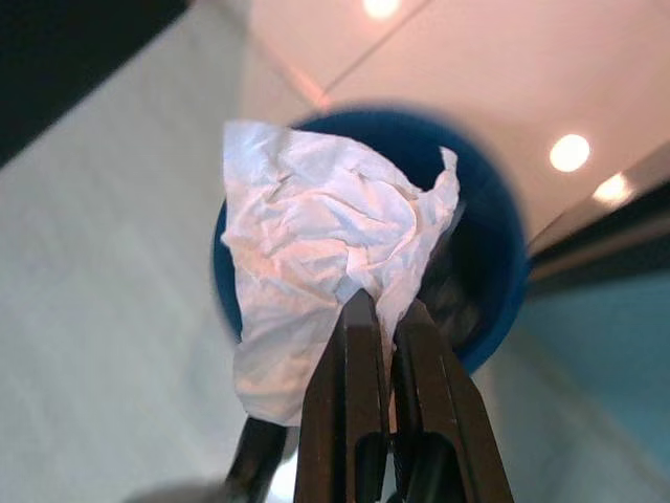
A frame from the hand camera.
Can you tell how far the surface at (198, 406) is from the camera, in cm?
I'd estimate 64.1 cm.

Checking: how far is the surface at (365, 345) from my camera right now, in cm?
Looks like 8.3 cm.

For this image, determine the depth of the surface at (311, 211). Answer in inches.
Approximately 5.2 in.

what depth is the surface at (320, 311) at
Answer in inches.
About 4.9 in.

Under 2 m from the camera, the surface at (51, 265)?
yes

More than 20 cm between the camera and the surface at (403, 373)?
no

